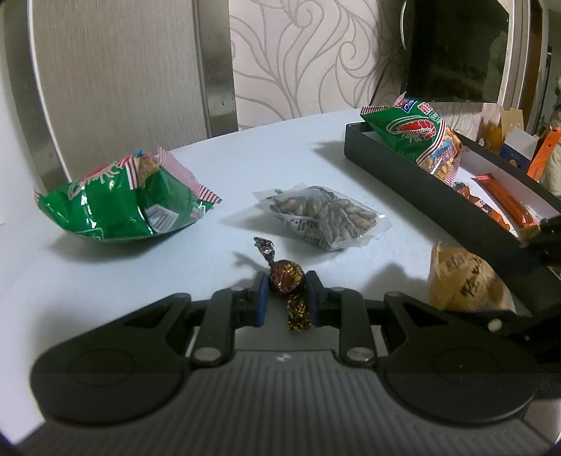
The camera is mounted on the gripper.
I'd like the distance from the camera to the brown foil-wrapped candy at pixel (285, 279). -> about 0.152 meters
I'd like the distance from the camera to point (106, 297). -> about 0.156 meters
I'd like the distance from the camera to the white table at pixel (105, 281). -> about 0.168 meters
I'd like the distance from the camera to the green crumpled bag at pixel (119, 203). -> about 0.141 meters
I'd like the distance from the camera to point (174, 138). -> about 0.413 meters
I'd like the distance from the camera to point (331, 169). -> about 0.291 meters
